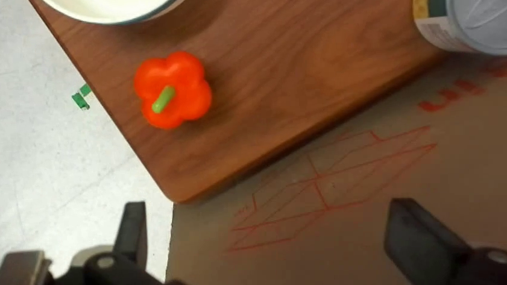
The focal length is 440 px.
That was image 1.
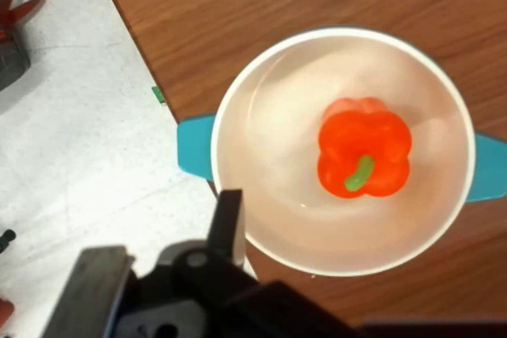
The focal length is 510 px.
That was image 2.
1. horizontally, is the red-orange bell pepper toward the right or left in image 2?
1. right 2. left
1
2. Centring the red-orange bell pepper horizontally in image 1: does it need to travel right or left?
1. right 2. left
1
